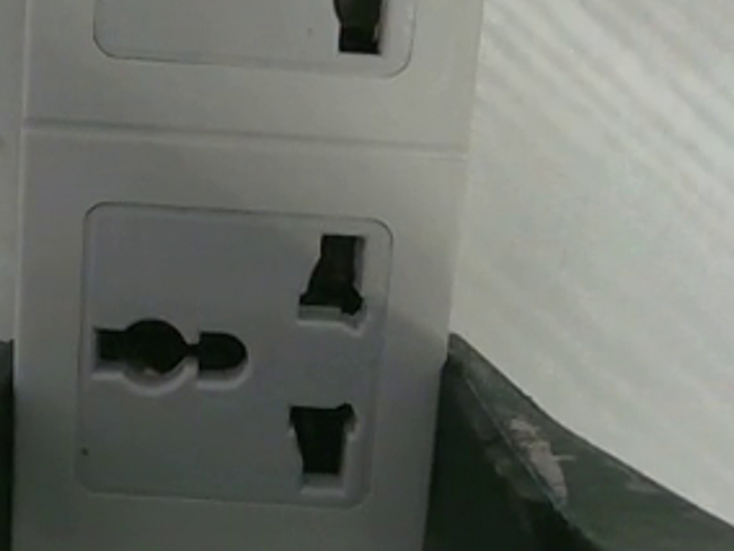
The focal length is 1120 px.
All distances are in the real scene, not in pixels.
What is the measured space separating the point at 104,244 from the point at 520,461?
50 millimetres

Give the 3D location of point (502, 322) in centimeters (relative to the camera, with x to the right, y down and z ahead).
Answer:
(1.9, 0.7, 16.5)

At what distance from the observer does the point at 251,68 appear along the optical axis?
11.8cm

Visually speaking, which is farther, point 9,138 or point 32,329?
point 9,138

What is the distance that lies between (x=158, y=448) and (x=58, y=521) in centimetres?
1.4

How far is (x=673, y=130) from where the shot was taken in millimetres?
162

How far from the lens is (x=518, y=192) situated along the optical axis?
16.1 centimetres

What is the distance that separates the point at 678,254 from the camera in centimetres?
16.6

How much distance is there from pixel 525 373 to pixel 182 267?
65 millimetres

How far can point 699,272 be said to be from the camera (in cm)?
16.7

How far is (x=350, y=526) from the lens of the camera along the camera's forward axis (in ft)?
0.429

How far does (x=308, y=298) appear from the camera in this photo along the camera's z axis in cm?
12.6

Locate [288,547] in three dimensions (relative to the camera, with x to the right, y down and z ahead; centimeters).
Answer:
(-0.9, 3.1, 13.0)

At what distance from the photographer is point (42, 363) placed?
0.122 metres

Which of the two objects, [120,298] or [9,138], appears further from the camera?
[9,138]

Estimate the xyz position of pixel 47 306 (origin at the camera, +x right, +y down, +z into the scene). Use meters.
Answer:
(-0.035, 0.003, 0.121)

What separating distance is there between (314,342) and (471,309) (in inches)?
1.74

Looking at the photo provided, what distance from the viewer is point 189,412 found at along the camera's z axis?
126 mm

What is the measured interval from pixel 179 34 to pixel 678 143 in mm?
79
